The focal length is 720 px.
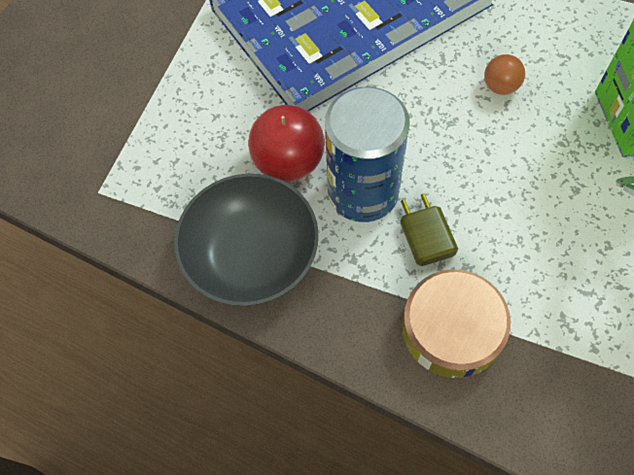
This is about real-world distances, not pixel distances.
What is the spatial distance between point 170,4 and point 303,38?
16.4 centimetres

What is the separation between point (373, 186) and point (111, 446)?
3.180 ft

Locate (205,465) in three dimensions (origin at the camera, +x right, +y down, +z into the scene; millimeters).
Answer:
(-205, 421, 1320)

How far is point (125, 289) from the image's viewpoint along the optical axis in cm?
146.8

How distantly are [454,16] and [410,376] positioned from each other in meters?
0.368

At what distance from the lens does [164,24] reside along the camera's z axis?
0.759 metres

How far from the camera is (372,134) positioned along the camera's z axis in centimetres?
55.1

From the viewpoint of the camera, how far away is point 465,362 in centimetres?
56.4

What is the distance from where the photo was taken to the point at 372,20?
2.362 feet

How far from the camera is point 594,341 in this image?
1.979 feet

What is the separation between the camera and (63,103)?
0.722m

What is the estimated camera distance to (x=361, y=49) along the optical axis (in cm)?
70.6

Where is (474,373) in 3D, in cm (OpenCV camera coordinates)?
(12.7, 11.0, 58.4)

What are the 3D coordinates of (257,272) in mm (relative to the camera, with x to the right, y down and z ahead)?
(-53, 31, 634)

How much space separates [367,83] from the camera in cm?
71.8
